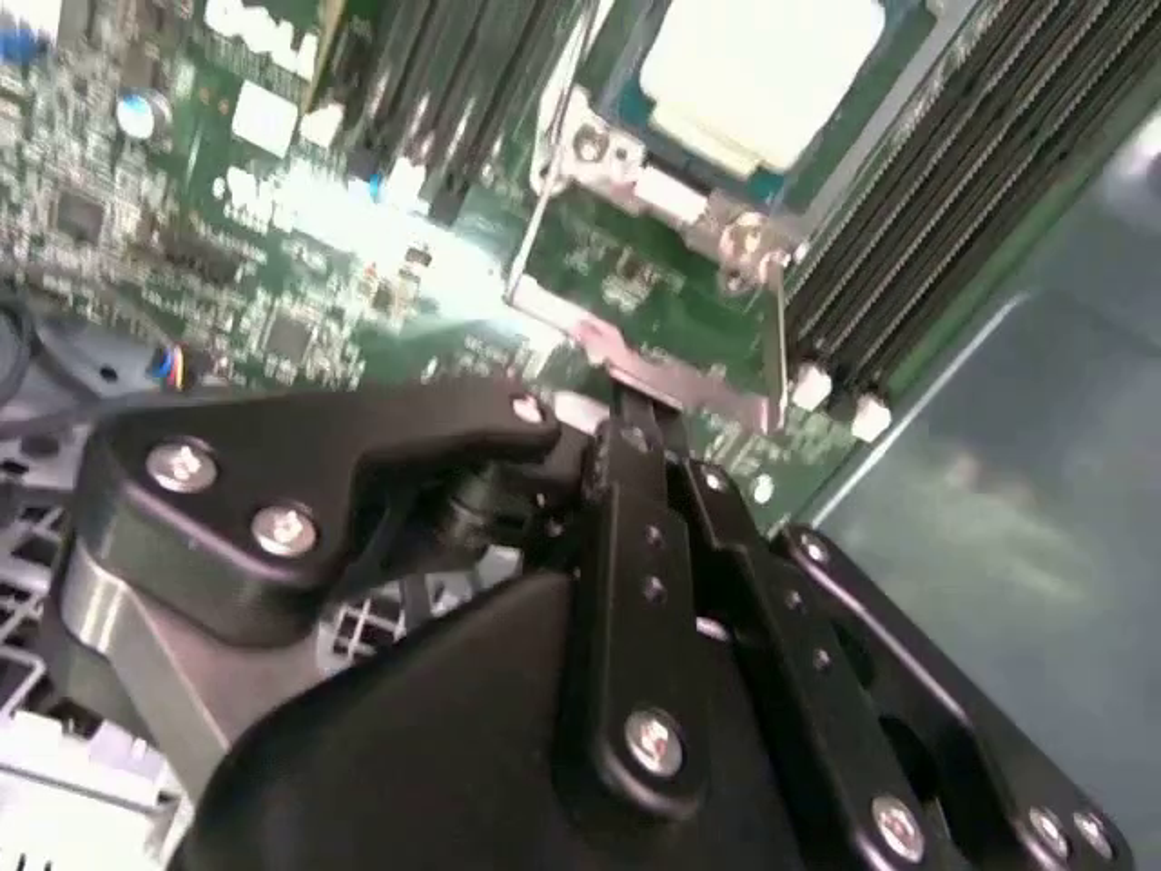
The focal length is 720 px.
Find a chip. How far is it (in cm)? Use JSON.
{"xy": [78, 213], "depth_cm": 18.5}
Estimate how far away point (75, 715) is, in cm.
18.0
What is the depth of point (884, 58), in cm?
16.4
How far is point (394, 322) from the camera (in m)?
0.201
